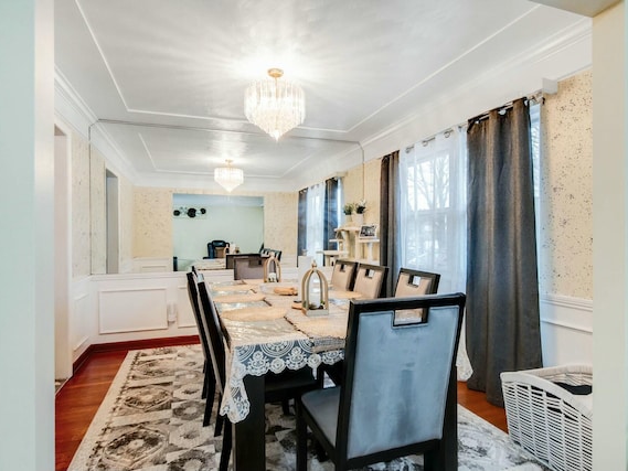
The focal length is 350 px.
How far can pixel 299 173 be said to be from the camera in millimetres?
5858

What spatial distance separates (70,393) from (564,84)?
163 inches

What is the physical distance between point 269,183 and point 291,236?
0.98 m

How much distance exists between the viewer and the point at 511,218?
240 centimetres

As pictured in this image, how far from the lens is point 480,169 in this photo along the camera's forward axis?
2695mm

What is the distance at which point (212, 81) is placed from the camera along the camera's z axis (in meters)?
2.82

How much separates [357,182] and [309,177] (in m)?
1.30

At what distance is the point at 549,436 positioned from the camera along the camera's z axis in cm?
177

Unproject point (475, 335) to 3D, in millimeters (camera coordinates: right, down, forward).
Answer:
(1261, 784, 2695)

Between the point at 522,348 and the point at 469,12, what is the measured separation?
2084mm

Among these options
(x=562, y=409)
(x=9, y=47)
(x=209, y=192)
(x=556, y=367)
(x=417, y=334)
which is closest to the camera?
(x=9, y=47)

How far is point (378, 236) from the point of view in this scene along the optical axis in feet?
13.5

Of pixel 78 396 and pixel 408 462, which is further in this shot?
pixel 78 396

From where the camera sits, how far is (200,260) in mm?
5153

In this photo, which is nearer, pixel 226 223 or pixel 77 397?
pixel 77 397

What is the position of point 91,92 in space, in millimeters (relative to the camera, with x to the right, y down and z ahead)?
(-1897, -1225, 3080)

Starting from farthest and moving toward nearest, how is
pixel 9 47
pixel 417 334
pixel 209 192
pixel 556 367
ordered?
pixel 209 192 > pixel 556 367 > pixel 417 334 > pixel 9 47

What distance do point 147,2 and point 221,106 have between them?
1534 mm

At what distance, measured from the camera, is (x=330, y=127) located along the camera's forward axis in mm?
4023

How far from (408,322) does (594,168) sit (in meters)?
0.84

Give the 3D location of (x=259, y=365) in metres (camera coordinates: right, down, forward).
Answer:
(-0.22, 0.54, 1.48)

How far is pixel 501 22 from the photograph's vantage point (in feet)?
6.54

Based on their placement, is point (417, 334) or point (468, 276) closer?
point (417, 334)
